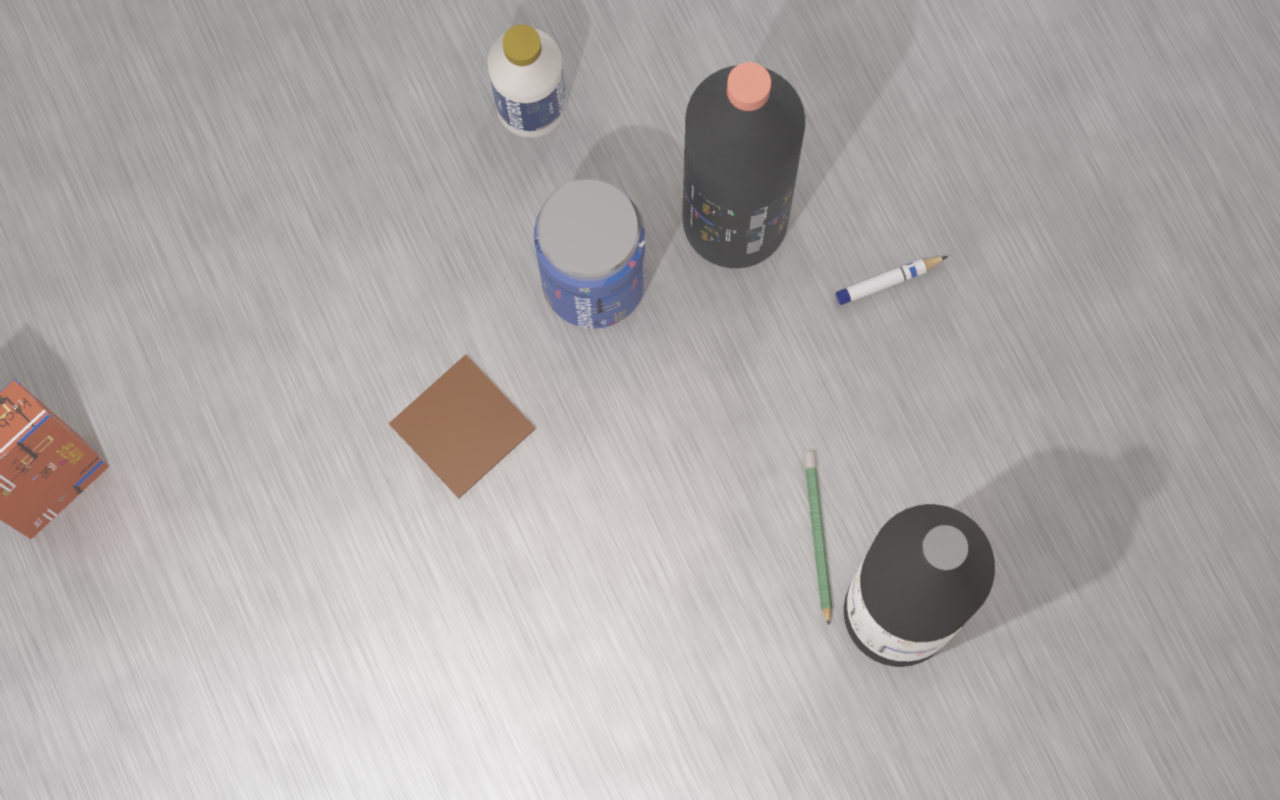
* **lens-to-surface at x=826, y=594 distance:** 1.84 meters
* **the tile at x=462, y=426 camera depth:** 1.88 meters
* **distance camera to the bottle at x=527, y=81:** 1.84 meters
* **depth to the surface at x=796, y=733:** 1.83 meters
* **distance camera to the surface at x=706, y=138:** 1.67 meters
